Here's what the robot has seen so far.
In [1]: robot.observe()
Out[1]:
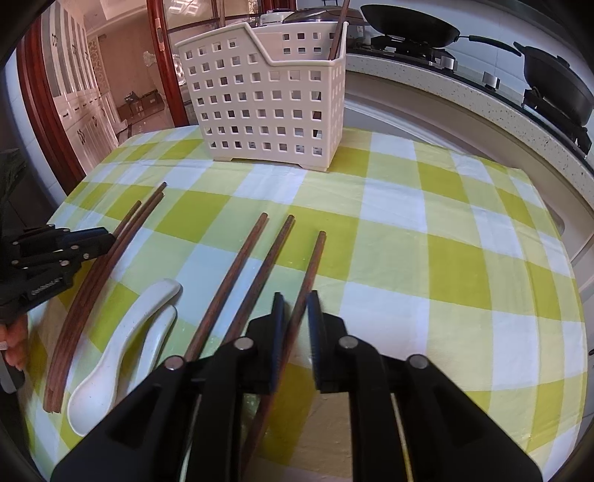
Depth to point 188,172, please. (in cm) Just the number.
23.5

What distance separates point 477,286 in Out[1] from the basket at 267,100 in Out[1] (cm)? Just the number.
22.2

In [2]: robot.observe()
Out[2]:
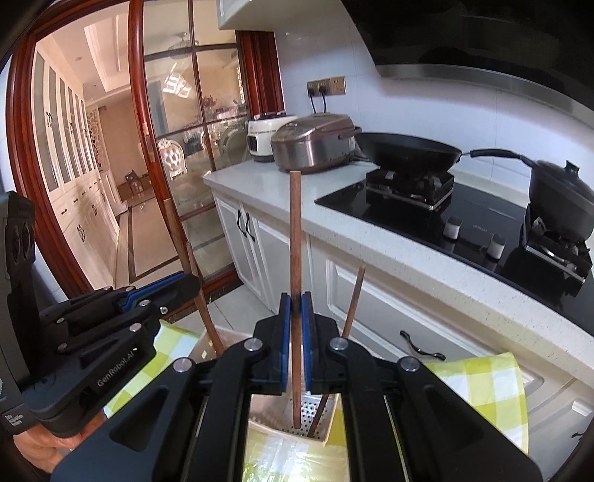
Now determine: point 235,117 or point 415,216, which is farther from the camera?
point 235,117

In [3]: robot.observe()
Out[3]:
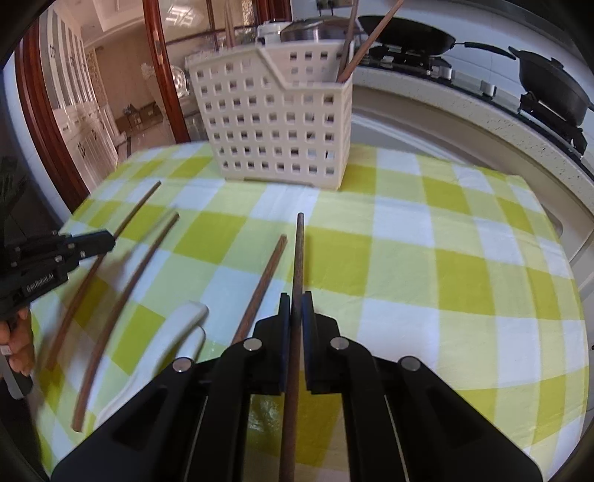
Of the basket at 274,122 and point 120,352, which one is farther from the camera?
basket at 274,122

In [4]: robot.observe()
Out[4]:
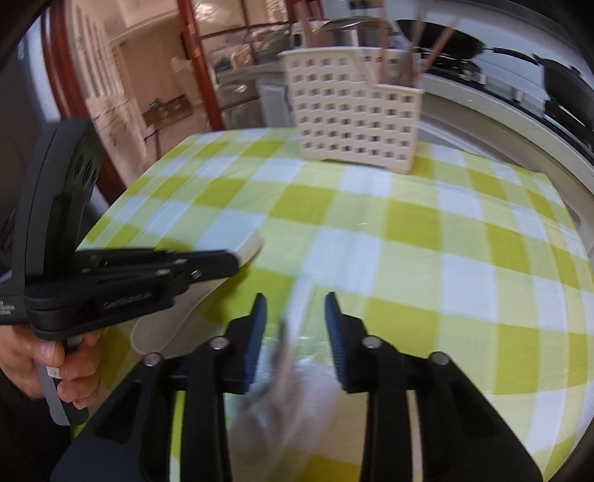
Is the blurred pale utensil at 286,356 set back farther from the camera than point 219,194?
no

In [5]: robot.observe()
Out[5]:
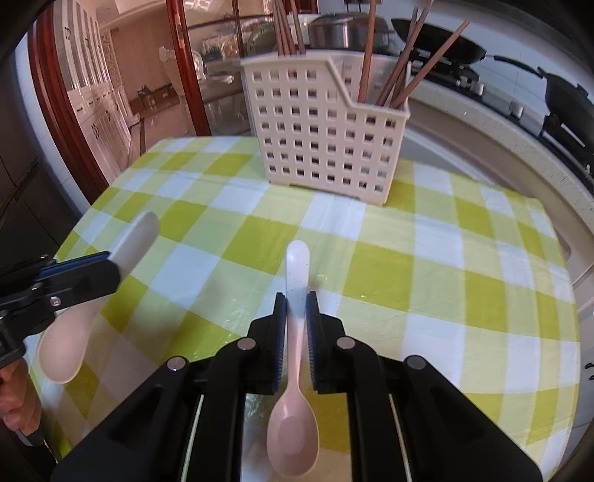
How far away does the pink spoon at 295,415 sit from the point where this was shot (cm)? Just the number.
10.8

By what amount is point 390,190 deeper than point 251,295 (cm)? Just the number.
6.9

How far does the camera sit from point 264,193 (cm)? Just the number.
25.5

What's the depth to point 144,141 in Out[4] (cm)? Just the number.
289.8

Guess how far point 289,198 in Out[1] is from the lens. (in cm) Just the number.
19.1

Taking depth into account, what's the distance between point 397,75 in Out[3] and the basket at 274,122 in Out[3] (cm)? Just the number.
33.2

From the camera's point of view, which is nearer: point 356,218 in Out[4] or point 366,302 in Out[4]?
point 366,302 in Out[4]

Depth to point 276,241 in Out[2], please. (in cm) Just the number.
76.1

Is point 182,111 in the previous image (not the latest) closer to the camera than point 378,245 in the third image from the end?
no

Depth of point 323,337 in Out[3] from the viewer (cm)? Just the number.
8.7

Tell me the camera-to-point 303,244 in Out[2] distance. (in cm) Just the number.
63.0

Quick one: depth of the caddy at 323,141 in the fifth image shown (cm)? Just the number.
19.6

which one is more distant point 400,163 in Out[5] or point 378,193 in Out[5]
point 400,163 in Out[5]

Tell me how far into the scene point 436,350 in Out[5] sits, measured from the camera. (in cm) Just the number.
13.6

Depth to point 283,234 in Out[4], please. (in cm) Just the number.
20.7

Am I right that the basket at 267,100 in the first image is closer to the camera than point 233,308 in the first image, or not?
no

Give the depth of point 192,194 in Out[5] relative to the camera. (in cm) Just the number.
26.9

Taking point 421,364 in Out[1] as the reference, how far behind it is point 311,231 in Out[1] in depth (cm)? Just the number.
10.5

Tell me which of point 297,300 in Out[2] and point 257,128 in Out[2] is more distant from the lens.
point 257,128 in Out[2]

